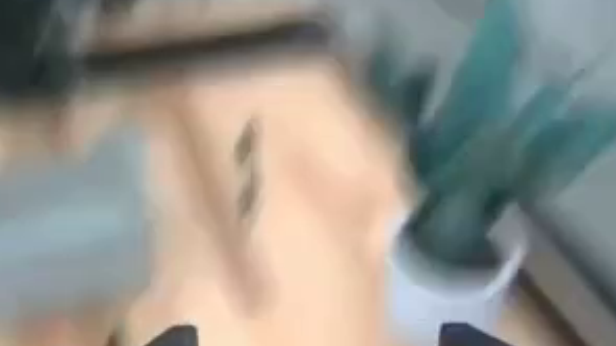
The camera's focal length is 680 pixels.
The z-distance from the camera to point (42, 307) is 0.503 meters.
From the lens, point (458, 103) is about 0.463 meters away.
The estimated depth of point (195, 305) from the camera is 0.517 meters.
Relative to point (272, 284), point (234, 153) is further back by 0.118 meters.
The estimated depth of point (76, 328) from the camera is 0.491 meters.
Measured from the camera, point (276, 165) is 0.645 meters away.
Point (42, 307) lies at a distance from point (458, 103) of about 0.340 meters.
